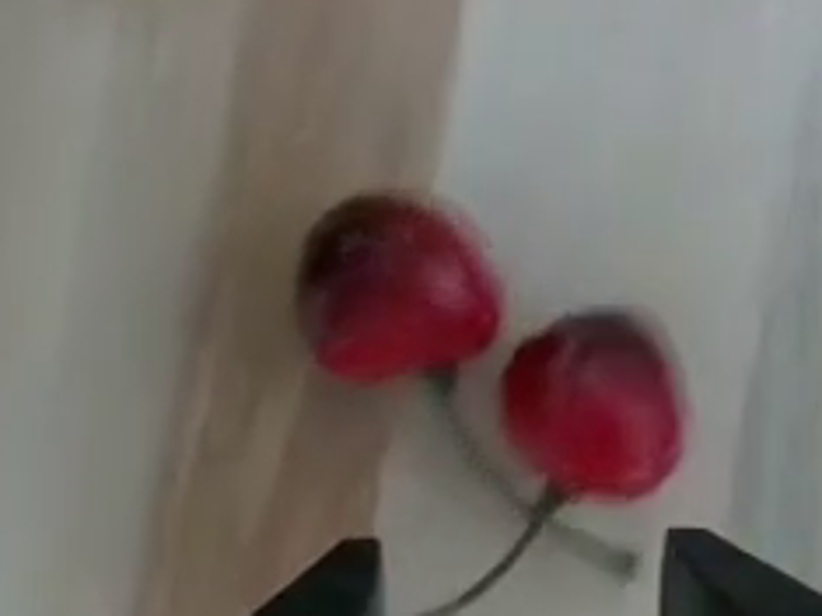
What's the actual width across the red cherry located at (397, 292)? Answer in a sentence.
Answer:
To grasp the red cherry located at (397, 292), the gripper must open about 2.2 cm.
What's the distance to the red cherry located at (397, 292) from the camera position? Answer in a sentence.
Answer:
The red cherry located at (397, 292) lies at roughly 12.9 cm from the camera.
